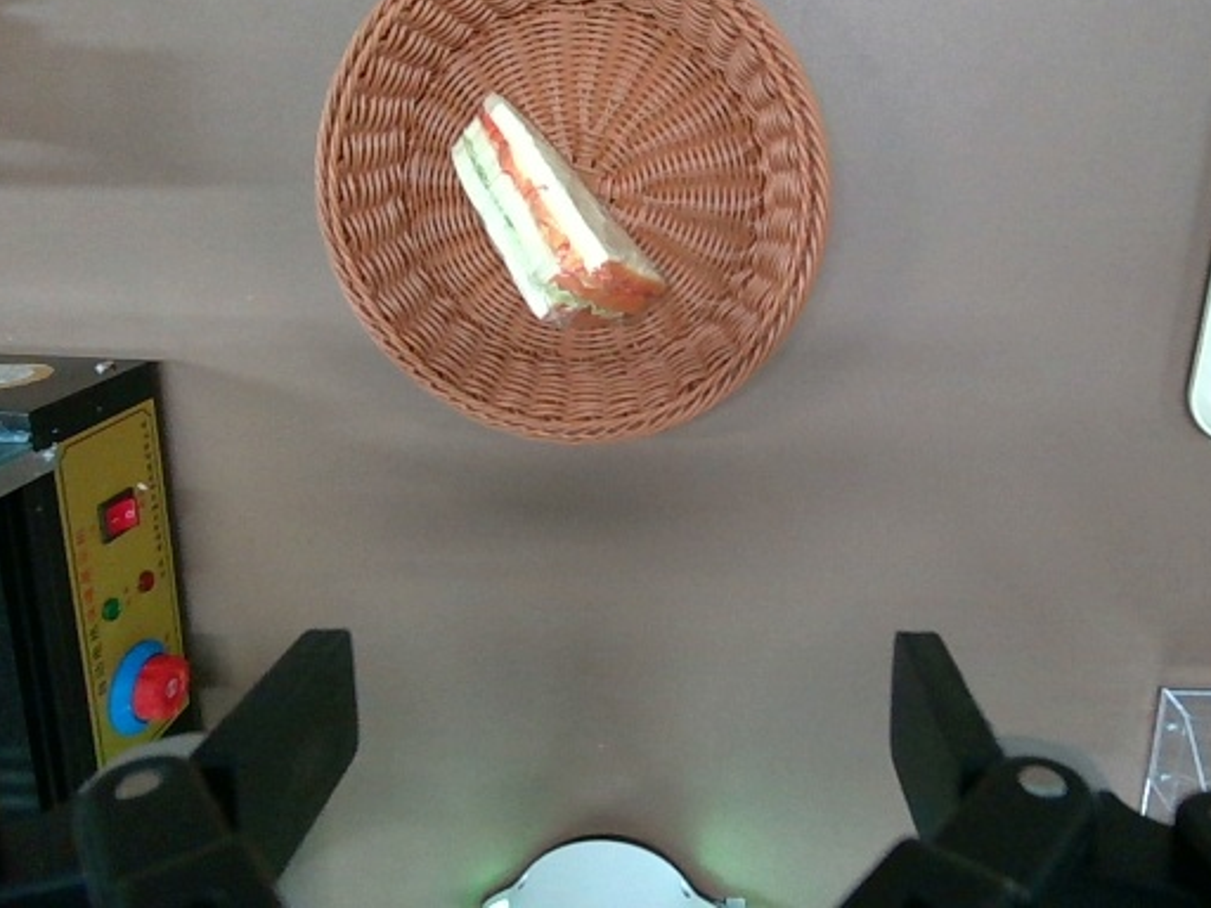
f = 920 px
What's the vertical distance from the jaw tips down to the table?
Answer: The drop is 433 mm.
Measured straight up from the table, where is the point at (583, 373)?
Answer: Its height is 20 mm.
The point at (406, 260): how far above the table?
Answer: It's 20 mm up.
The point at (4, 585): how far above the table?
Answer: It's 133 mm up.
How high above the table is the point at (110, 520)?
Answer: Its height is 73 mm.
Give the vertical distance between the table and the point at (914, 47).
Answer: Its height is 0 mm.
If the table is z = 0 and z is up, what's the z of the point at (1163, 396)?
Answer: Its height is 0 mm.
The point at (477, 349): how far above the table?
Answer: It's 22 mm up.
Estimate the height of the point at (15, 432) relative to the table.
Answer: It's 124 mm up.
